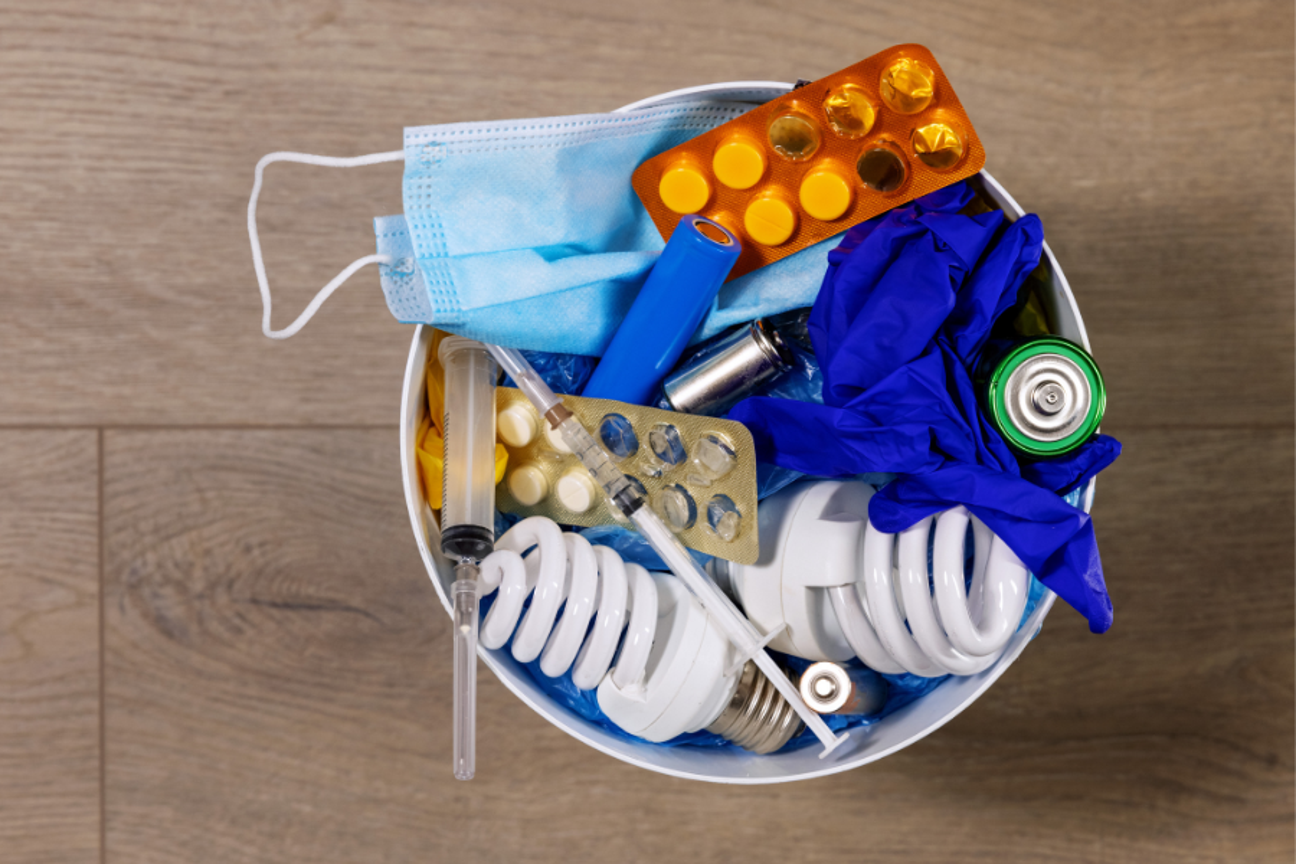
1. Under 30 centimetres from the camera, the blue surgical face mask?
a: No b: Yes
a
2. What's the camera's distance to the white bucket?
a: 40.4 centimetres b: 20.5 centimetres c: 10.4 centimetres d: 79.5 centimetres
a
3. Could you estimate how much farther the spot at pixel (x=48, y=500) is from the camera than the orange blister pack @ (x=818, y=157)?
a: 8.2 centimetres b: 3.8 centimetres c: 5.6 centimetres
a
